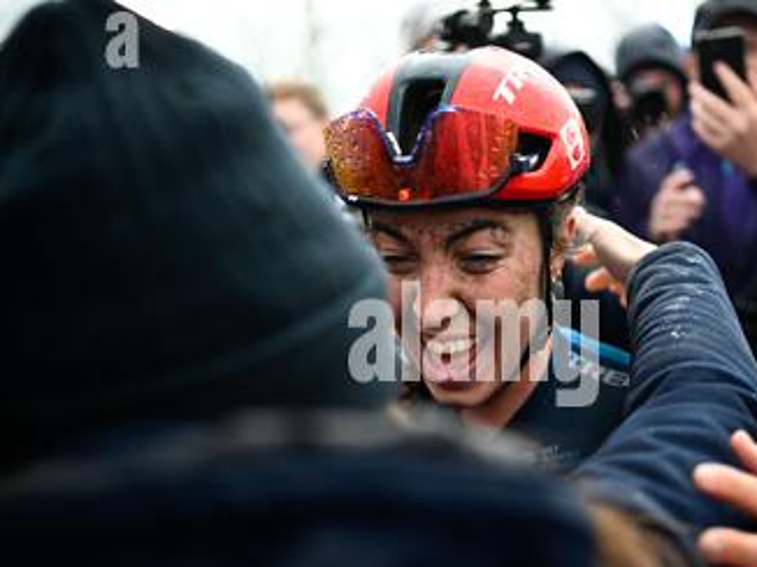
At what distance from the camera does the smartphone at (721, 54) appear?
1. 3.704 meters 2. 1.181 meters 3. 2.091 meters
1

